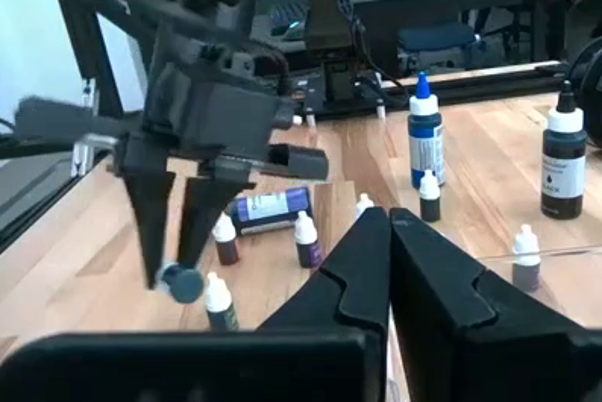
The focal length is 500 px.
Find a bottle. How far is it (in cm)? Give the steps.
Location: (564, 135)
Opposite edges: (561, 219), (566, 81)
Size in the image = sqrt((566 - 561)^2 + (219 - 81)^2) = 138 px
Actual size ≈ 12.1 cm
Depth = focal length * actual size / size in the image = 500 * 12.1 / 138 = 43.8 cm
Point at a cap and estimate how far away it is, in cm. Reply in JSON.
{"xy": [304, 232], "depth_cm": 40.3}
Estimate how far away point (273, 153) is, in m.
0.32
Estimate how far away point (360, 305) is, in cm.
6.4
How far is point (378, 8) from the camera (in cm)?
104.9
